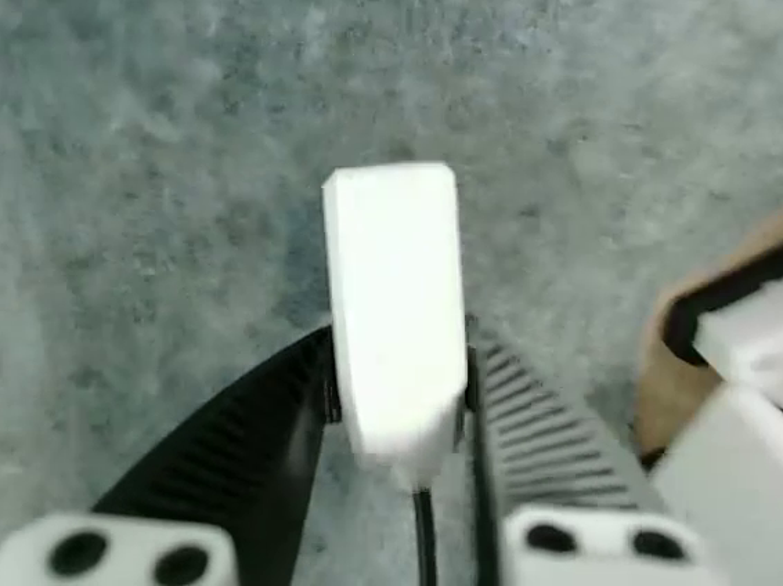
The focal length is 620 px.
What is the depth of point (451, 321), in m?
0.110
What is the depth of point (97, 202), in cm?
13.0
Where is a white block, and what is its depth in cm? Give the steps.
Location: (390, 268)
Opposite edges: (334, 331), (464, 323)
Size in pixels = √((464 − 334)² + (331 − 323)²) = 130 px
Actual size ≈ 2.3 cm
Depth = focal length × actual size / size in pixels = 620 × 2.3 / 130 = 11.0 cm
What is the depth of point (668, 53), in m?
0.122
